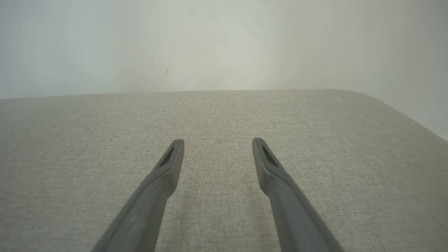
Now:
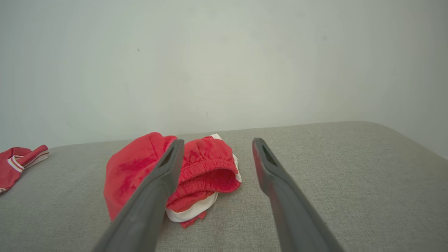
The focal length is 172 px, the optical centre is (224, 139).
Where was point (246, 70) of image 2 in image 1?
[217, 10]
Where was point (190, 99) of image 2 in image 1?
[141, 45]
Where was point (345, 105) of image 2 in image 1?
[331, 73]
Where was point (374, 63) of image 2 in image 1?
[370, 22]
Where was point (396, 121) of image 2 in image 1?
[378, 96]
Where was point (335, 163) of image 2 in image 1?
[323, 137]
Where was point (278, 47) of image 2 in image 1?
out of view
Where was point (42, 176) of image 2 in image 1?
out of view
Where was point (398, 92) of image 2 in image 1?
[387, 63]
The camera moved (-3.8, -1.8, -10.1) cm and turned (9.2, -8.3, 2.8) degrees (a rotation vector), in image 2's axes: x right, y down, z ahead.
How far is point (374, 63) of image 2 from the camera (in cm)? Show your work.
Match in image 1: (370, 22)
Lens distortion: too large to triangulate
Estimated depth ≈ 50.1 cm
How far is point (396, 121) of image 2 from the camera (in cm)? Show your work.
Match in image 1: (378, 96)
Lens distortion: too large to triangulate
Estimated depth ≈ 56.4 cm
